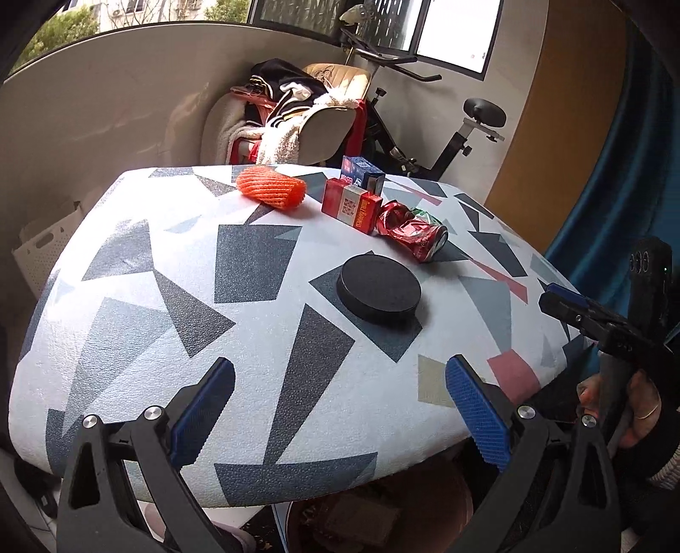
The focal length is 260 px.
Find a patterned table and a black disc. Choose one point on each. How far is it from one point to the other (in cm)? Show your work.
Patterned table: pixel (128, 272), depth: about 23.4 cm
Black disc: pixel (379, 293), depth: about 26.6 cm
Gap across the image: about 29.0 cm
Depth gap = 26.6 - 23.4 = 3.2 cm
Straight-line distance = sqrt(gap across the image^2 + depth gap^2) = sqrt(29.0^2 + 3.2^2) = 29.2 cm
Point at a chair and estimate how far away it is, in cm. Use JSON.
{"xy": [327, 123], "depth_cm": 83.5}
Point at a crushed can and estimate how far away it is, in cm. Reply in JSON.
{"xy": [411, 232], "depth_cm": 34.1}
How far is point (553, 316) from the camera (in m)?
0.157
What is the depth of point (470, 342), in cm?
26.5
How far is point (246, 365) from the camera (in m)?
0.200
